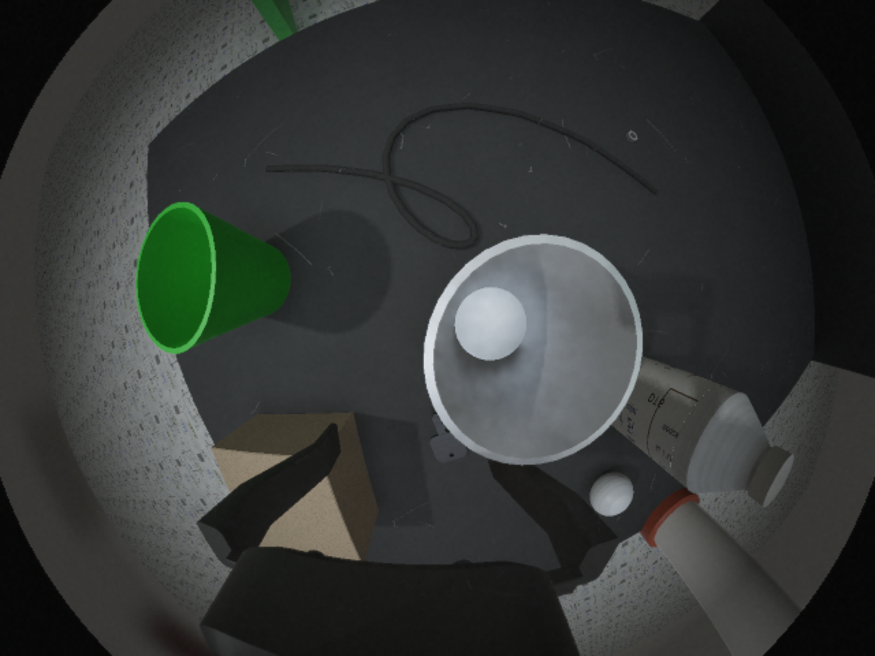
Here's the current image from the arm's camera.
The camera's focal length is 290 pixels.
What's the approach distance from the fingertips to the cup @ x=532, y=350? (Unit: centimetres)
I'd say 4.2 cm.
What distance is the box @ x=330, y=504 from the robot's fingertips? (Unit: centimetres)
Around 7.6 cm to the box.
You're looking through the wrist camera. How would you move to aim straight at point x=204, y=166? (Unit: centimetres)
Go 21.9 cm left and 21.4 cm up.
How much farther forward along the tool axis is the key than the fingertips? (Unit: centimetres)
Looks like 6.4 cm.
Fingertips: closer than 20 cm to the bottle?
yes
